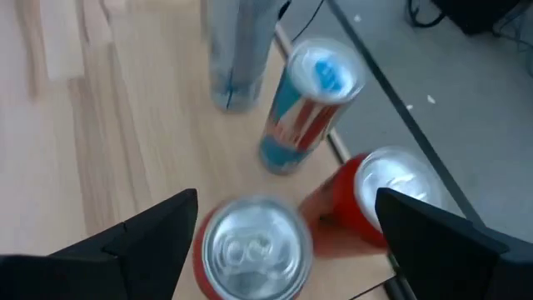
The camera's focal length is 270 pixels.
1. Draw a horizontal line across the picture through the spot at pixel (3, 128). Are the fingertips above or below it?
below
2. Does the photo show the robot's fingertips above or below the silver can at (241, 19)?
below
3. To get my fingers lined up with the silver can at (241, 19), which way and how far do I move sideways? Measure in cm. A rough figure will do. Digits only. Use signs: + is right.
-3
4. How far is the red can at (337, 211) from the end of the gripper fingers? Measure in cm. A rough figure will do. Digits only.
8
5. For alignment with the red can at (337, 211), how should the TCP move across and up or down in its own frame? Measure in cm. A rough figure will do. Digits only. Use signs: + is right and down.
4, 4
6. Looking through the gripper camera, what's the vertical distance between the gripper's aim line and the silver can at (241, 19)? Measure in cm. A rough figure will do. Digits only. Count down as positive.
-8
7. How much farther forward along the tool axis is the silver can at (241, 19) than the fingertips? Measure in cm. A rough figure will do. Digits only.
13
